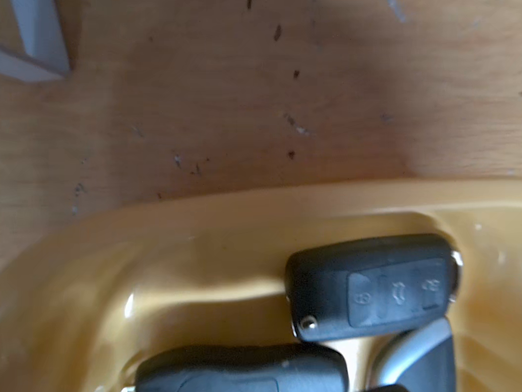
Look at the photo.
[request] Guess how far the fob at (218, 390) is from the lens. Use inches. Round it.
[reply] About 5 inches.
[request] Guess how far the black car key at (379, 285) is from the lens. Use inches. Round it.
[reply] About 5 inches.
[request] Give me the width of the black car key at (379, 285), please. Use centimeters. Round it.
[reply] About 3 centimeters.
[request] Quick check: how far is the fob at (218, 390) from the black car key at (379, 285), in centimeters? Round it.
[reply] About 7 centimeters.
